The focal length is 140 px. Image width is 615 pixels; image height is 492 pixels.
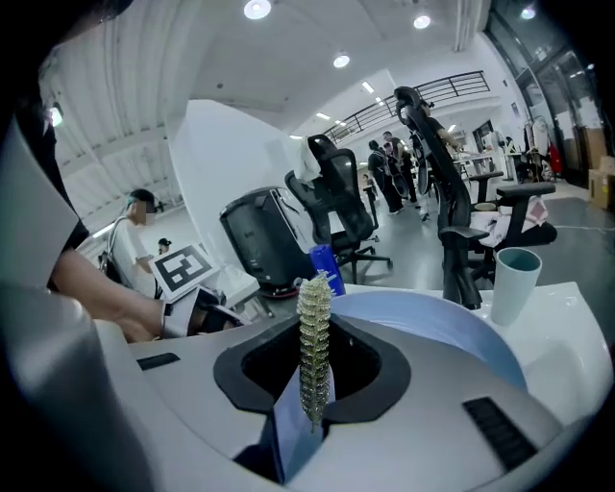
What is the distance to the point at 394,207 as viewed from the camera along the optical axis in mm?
2729

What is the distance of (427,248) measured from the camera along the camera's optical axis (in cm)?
124.4

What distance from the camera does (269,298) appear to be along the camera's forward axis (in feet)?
4.861

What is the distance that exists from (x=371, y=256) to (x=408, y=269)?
0.349 m

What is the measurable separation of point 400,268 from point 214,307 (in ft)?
4.426

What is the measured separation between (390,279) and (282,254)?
3.193 feet

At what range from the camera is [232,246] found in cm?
144.1

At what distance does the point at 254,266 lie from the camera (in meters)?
1.408

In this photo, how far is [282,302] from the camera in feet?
4.437

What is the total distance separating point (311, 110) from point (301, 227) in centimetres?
541.4

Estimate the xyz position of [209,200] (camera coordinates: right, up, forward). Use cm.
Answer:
(-114.7, 48.1, 132.5)

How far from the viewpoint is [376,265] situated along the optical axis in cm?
135.0

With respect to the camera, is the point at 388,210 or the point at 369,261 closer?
the point at 369,261

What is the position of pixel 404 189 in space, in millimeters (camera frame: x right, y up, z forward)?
(1795, 1117, 2570)

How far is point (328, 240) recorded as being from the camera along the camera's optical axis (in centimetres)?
108.6

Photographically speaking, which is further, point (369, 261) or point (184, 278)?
point (369, 261)

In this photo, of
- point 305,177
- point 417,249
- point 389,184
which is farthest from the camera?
point 389,184
